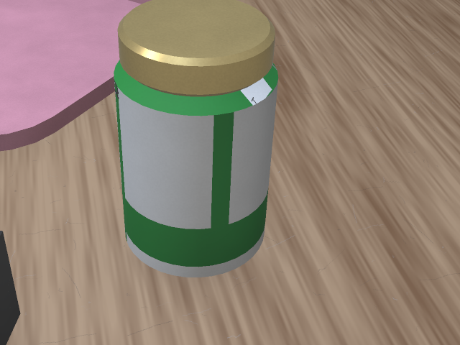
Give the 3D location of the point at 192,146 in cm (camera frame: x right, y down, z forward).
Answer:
(-1.4, -0.9, 24.9)

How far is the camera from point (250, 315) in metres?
0.281

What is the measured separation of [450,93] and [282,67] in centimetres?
10.6

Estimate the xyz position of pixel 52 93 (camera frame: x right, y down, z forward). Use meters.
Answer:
(-0.104, -0.047, 0.408)

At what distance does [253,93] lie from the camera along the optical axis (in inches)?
9.81

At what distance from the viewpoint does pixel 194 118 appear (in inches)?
9.51

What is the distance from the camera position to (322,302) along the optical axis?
0.288 metres

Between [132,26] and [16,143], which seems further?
[16,143]

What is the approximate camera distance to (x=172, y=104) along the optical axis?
0.242 m

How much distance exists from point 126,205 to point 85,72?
16.6 cm

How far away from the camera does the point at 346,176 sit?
359mm

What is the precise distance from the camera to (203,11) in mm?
263

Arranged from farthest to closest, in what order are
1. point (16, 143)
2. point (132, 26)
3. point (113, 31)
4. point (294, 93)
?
point (113, 31) > point (294, 93) > point (16, 143) > point (132, 26)

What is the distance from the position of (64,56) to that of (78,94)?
1.96 inches

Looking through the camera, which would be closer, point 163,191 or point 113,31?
point 163,191

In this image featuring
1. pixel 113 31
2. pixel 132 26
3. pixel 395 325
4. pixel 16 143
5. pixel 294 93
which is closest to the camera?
pixel 132 26

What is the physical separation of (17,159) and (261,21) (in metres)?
0.167

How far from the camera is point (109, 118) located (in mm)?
394

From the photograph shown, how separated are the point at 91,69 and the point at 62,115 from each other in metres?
0.061

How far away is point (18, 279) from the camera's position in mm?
292

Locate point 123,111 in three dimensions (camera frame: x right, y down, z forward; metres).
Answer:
(-0.040, -0.023, 0.257)

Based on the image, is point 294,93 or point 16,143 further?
point 294,93

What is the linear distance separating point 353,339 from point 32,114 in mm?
220
